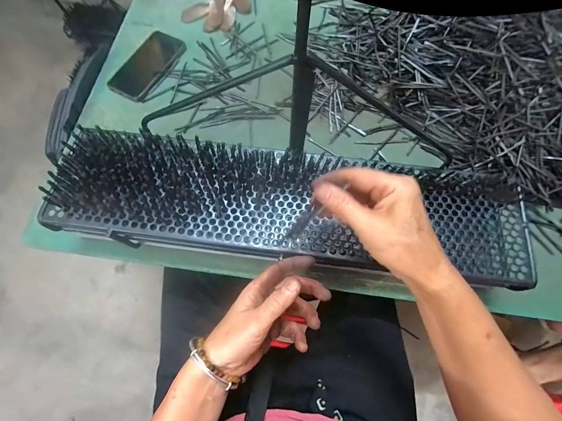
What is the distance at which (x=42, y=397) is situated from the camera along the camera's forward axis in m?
0.86

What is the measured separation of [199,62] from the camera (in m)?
0.52

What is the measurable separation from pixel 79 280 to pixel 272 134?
1.03 m

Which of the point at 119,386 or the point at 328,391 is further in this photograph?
the point at 119,386

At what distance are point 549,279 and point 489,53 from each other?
0.38m

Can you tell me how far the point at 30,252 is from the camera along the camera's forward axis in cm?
105.3

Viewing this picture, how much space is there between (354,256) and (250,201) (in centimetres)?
14.6

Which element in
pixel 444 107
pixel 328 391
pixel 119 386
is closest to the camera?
pixel 328 391

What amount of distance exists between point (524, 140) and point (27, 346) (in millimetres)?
1486

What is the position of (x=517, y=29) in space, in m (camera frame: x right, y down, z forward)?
(0.408, -0.313, 0.446)

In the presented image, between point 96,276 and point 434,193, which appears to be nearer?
point 434,193

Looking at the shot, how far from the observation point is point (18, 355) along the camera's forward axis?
900mm

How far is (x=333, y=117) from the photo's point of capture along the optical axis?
476 millimetres

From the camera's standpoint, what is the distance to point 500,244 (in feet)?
1.05

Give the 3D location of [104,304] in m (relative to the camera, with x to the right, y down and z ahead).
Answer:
(-0.653, 0.347, 0.956)

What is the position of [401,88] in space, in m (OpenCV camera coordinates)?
(0.226, -0.229, 0.483)

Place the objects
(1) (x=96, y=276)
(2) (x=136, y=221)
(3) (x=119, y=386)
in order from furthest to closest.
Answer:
1. (1) (x=96, y=276)
2. (3) (x=119, y=386)
3. (2) (x=136, y=221)

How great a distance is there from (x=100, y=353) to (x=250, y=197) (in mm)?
973

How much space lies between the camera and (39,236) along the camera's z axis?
39.2cm

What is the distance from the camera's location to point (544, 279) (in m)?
0.39

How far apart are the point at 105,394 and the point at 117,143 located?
0.97 m

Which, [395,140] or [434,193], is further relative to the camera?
[395,140]

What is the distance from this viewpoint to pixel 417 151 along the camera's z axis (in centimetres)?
46.2
